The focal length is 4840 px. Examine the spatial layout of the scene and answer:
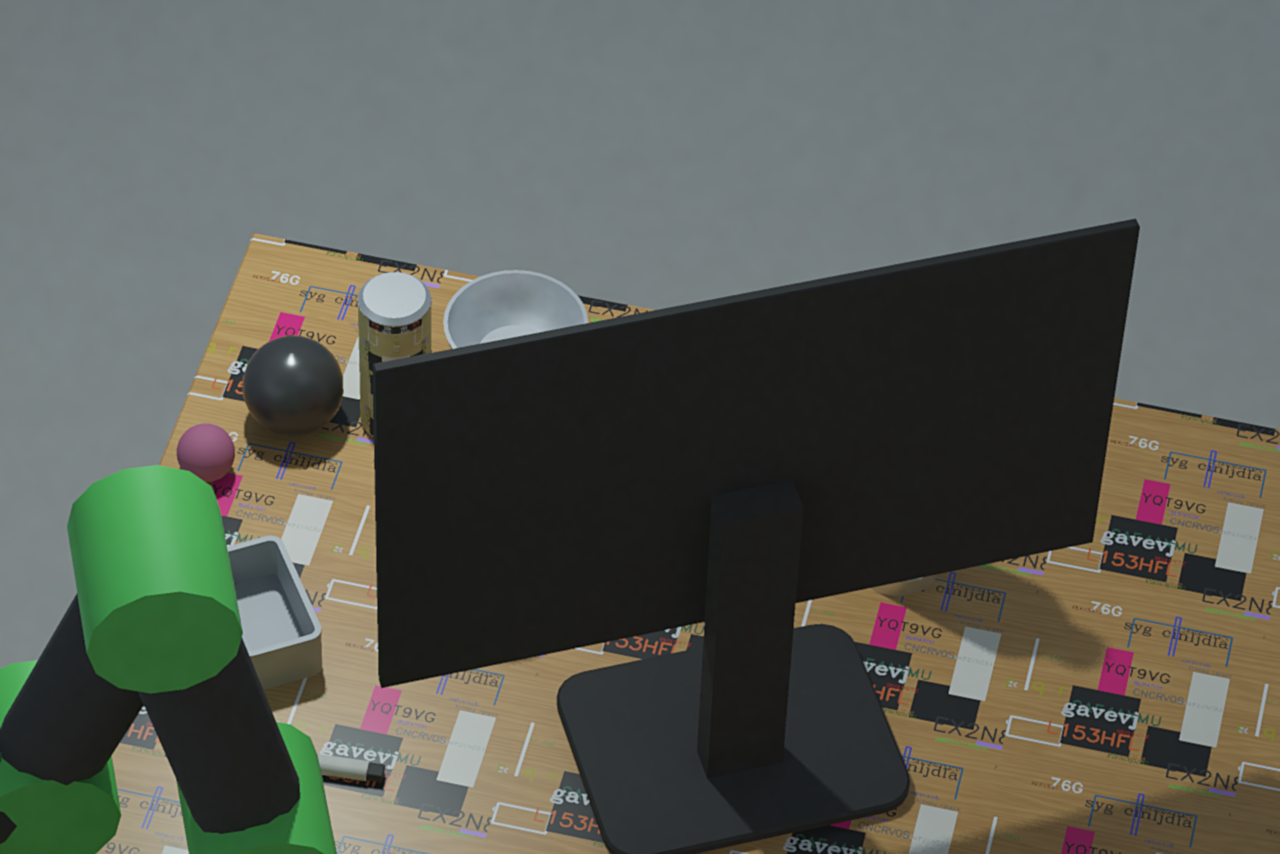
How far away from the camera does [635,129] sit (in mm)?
4831

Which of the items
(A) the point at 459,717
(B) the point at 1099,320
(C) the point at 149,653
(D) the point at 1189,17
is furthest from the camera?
(D) the point at 1189,17

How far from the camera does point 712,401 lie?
10.169 feet

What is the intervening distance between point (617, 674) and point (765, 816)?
0.160 m

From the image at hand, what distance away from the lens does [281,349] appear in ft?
11.562

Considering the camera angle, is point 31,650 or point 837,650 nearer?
point 837,650

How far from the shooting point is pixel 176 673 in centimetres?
294.8

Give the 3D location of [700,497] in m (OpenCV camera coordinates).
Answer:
(0.040, 0.046, 3.167)

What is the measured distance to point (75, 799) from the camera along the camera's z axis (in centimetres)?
316.8

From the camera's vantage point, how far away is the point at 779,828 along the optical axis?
3326 millimetres

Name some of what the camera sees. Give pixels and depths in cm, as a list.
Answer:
- plug (351, 768): 334.8 cm

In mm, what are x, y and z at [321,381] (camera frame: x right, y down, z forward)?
(-232, -33, 3520)

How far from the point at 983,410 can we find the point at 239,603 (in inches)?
23.42

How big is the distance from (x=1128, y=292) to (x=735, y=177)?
1.675 metres

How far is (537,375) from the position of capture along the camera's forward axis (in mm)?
3033

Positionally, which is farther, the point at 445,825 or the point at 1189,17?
the point at 1189,17

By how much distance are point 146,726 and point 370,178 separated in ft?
4.816

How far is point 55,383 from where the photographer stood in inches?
180.32
